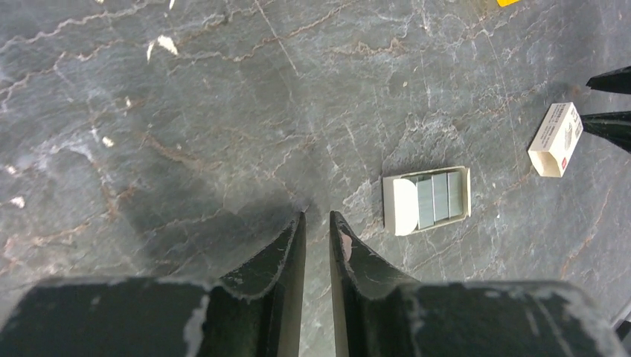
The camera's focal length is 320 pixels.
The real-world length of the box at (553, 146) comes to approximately 0.06 m.
